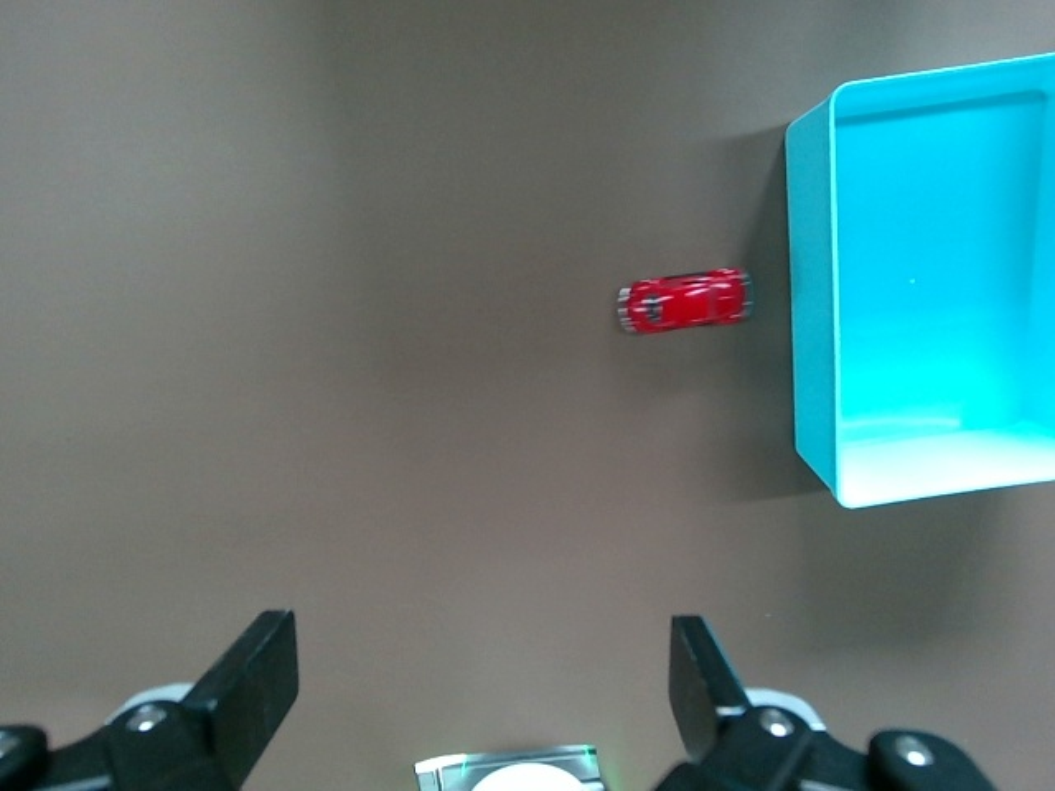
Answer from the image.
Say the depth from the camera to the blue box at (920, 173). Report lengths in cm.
roughly 55.1 centimetres
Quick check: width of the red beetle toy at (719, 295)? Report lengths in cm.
roughly 4.4 centimetres
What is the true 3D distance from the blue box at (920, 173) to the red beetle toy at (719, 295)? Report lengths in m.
roughly 0.208 metres
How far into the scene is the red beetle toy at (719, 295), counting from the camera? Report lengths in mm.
roughly 546 millimetres
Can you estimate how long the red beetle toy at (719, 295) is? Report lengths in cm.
roughly 11.7 centimetres
